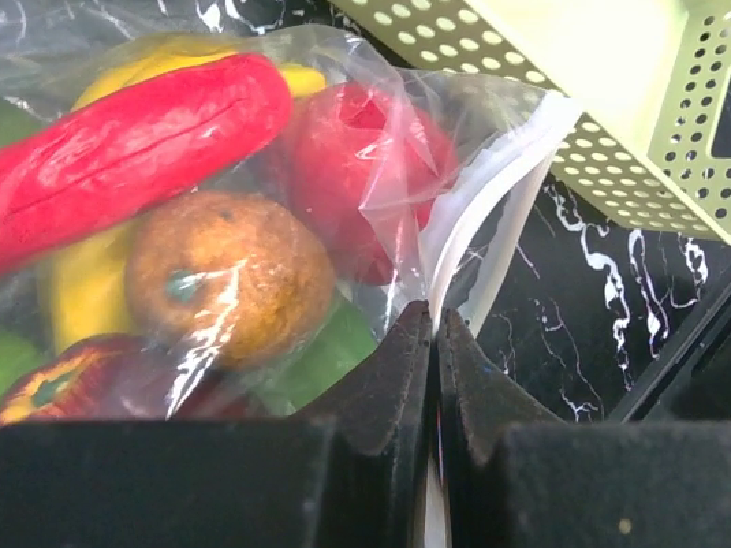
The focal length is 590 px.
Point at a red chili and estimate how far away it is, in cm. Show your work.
Pixel: (131, 151)
Edge pixels: (45, 130), (93, 232)
Size in pixels = sqrt((93 - 45)**2 + (232 - 130)**2) = 113 px
True size ~ 2.6 cm
Distance from the camera = focal length * true size / size in pixels = 590 * 2.6 / 113 = 13.6 cm
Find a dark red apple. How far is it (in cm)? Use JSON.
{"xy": [365, 145], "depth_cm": 16.2}
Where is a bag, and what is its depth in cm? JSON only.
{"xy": [176, 205], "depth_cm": 14.8}
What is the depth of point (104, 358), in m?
0.138
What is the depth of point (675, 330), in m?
0.481
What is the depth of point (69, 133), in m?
0.137
